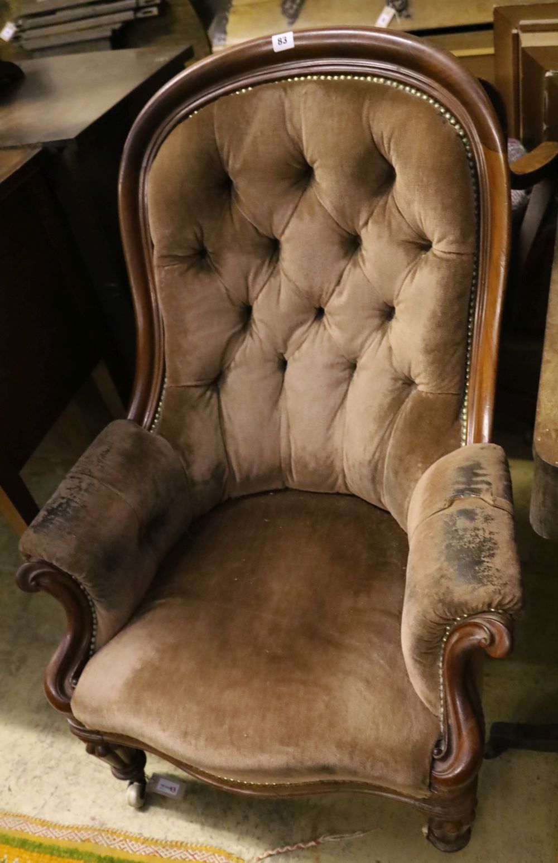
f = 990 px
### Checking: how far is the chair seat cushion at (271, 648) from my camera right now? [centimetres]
Approximately 134.8 cm.

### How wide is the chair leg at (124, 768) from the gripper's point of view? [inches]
I'd estimate 2.3 in.

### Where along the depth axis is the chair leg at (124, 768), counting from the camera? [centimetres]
The camera is 152.9 cm from the chair leg at (124, 768).

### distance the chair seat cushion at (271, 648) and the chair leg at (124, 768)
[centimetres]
The distance is about 36.8 cm.

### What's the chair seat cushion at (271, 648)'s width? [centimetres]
Roughly 43.3 cm.

